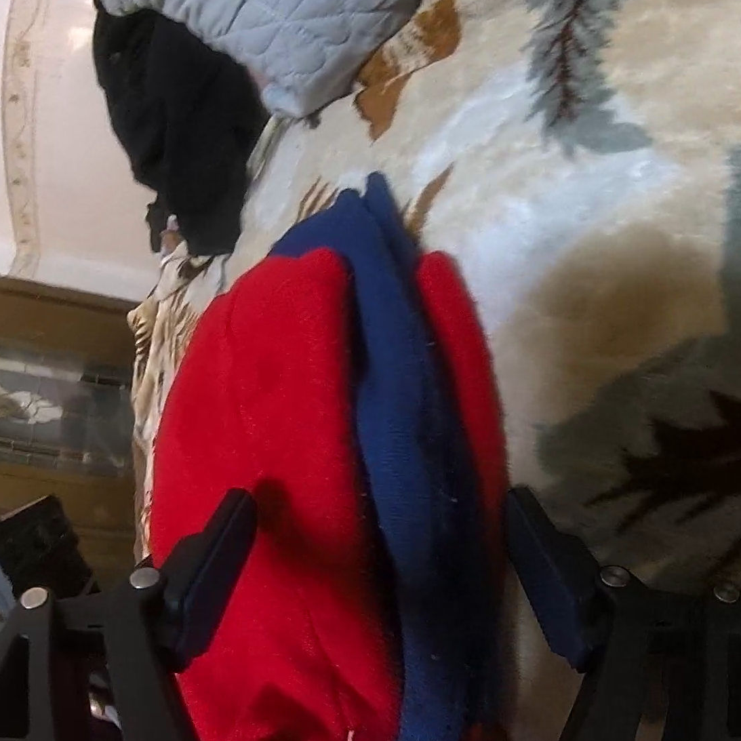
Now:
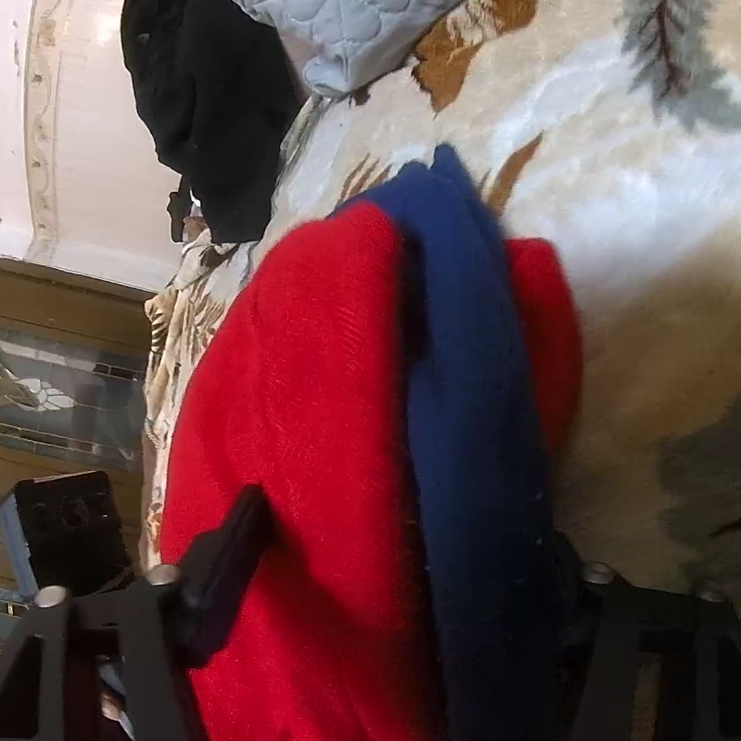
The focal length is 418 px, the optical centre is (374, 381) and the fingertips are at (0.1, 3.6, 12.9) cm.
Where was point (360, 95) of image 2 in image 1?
[312, 118]
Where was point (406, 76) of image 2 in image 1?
[350, 103]
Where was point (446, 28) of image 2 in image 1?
[383, 56]
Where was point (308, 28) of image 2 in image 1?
[261, 62]
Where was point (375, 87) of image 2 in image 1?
[325, 113]
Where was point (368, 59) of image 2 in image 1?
[315, 89]
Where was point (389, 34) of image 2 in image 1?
[333, 64]
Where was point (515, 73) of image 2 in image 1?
[438, 103]
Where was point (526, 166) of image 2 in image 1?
[437, 195]
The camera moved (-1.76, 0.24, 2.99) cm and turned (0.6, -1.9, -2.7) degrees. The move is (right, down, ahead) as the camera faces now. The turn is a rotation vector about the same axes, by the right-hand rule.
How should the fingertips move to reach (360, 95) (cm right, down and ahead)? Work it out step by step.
In image 1: (312, 118)
Lens distortion: too large to triangulate
Estimated depth ≈ 23.7 cm
Right of the camera ≈ -1.0 cm
Down from the camera ≈ -19.6 cm
From the fingertips = (right, down, depth) - fingertips = (-1.0, -19.6, 23.7) - (0.1, 3.6, 12.9) = (-1.1, -23.2, 10.8) cm
Between the fingers? no
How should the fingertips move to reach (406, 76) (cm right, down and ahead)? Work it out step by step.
In image 1: (350, 103)
Lens distortion: too large to triangulate
Estimated depth ≈ 19.2 cm
Right of the camera ≈ 1.8 cm
Down from the camera ≈ -17.5 cm
From the fingertips = (right, down, depth) - fingertips = (1.8, -17.5, 19.2) - (0.1, 3.6, 12.9) = (1.7, -21.1, 6.3) cm
Between the fingers? no
